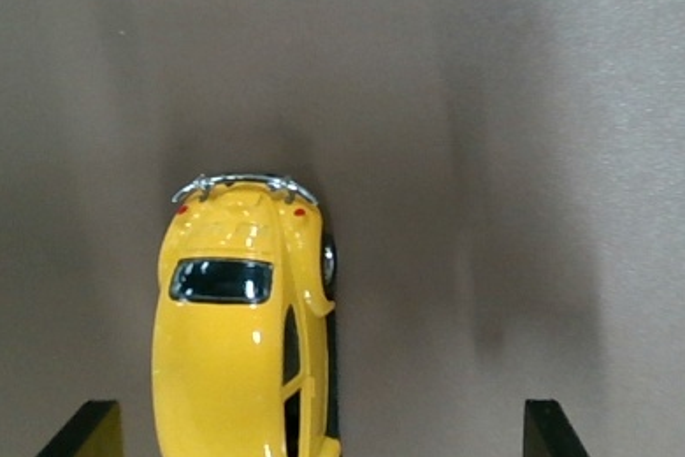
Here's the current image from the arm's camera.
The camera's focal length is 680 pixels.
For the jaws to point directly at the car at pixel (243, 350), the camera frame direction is up.
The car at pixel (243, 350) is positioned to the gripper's left.
